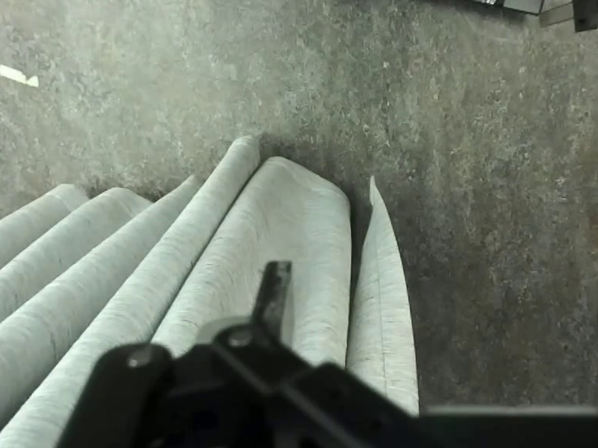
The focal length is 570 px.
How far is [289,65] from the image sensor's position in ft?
4.98

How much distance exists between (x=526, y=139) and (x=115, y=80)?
1126 mm

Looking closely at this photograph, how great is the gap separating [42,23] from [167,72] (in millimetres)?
359

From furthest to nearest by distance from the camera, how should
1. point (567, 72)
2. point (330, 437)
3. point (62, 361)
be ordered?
point (567, 72)
point (62, 361)
point (330, 437)

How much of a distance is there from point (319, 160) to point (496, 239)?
541 millimetres

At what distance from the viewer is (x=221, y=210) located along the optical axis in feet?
3.01

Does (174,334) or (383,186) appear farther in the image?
(383,186)

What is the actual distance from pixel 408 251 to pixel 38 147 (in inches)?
42.82

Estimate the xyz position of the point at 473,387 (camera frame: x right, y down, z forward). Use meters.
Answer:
(0.520, 0.488, 1.688)

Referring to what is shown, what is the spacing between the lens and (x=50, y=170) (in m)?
1.67

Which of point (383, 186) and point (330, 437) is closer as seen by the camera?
point (330, 437)

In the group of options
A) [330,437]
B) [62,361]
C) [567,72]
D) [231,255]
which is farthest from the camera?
[567,72]

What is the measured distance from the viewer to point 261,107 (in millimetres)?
1554

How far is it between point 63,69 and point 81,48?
79mm

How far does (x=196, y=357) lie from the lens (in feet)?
0.40

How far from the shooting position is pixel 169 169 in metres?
1.63

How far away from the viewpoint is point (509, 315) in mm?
1621

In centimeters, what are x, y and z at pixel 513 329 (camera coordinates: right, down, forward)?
(62.1, 30.5, 163.1)

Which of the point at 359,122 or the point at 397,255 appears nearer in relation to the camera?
the point at 397,255

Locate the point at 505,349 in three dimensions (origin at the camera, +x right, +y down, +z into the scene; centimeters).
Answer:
(60.4, 36.7, 164.9)

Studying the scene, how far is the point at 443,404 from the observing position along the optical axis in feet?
5.61

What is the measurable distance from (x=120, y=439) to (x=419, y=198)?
1.52m

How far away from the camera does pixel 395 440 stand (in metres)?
0.08
